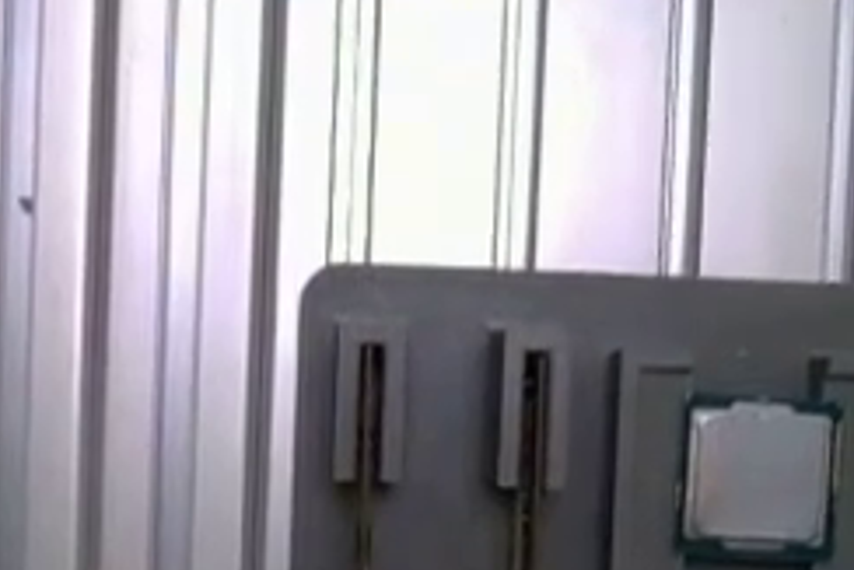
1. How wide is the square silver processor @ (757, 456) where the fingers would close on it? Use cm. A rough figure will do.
3 centimeters
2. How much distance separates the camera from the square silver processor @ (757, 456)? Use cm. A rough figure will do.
31 centimeters
